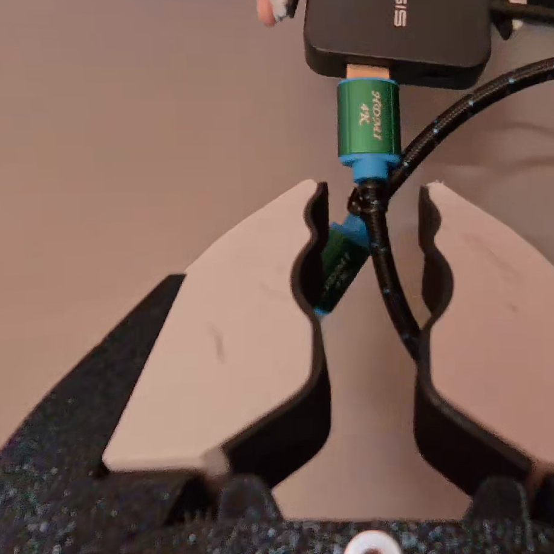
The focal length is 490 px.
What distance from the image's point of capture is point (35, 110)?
33.7cm

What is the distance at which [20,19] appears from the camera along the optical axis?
0.347 m

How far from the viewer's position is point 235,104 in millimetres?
322

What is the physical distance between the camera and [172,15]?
0.335 meters

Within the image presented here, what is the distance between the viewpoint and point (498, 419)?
6.4 cm

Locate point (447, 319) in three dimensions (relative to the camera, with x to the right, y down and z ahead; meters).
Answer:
(0.030, 0.007, 0.079)

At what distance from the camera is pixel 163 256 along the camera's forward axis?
316 millimetres

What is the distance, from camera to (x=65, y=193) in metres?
0.328

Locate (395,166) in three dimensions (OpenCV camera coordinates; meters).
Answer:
(0.038, -0.035, 0.146)

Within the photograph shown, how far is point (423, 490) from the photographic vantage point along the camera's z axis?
0.281 m

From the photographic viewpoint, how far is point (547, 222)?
28.6 cm
